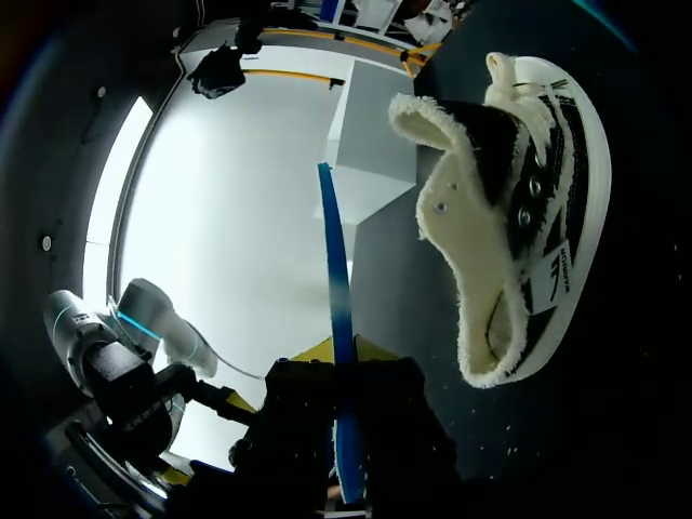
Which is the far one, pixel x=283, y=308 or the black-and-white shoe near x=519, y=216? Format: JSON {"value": "pixel x=283, y=308"}
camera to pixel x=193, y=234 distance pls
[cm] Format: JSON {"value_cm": 133.5}
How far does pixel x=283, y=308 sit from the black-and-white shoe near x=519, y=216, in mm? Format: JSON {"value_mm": 1513}
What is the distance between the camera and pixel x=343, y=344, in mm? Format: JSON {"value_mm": 88}
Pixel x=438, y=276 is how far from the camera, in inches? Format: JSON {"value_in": 10.9}
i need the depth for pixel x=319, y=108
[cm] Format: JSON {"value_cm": 157.6}
